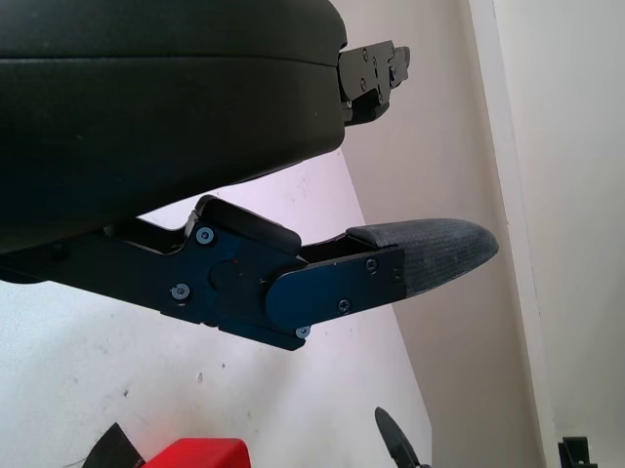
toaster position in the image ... Not visible
red block (x, y) ... (201, 452)
